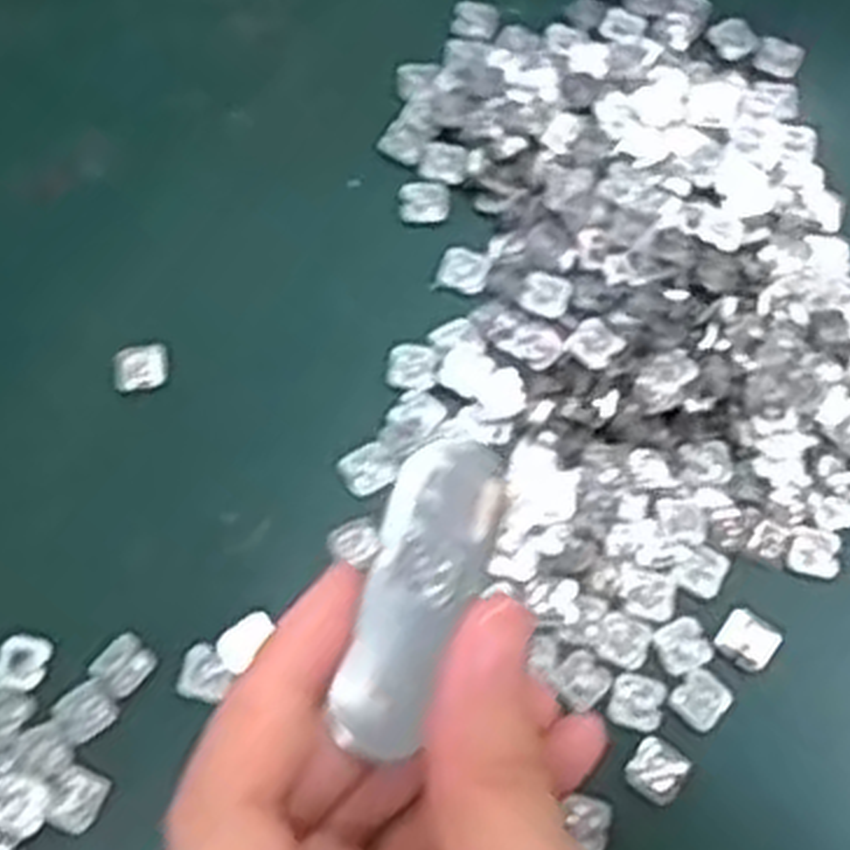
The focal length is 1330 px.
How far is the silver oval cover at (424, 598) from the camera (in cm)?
21.5
